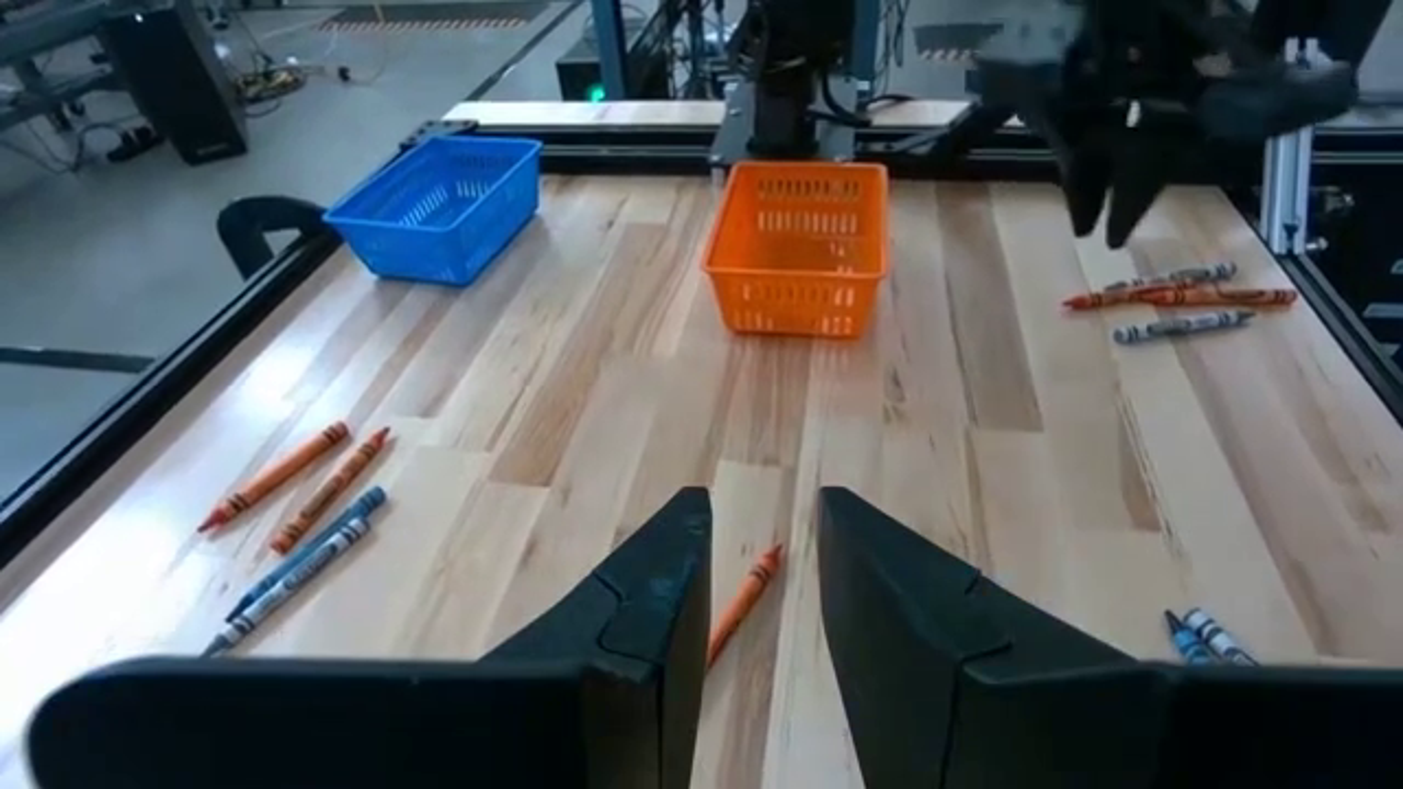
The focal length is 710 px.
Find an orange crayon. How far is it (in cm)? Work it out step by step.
Location: (367, 450)
Edges: (274, 550), (387, 428)
Apparent span = sqrt((387 - 274)^2 + (550 - 428)^2) = 166 px
Real span: about 9.0 cm
Distance = focal length * real span / apparent span = 710 * 9.0 / 166 = 38.5 cm
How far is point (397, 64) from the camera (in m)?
3.674
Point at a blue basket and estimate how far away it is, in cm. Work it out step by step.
Location: (421, 196)
Edges: (370, 270), (530, 140)
Apparent span = sqrt((530 - 370)^2 + (270 - 140)^2) = 206 px
Real span: about 16.9 cm
Distance = focal length * real span / apparent span = 710 * 16.9 / 206 = 58.2 cm
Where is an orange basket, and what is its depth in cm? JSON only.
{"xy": [796, 248], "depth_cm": 54.8}
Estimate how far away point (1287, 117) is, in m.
0.287
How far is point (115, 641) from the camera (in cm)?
33.4
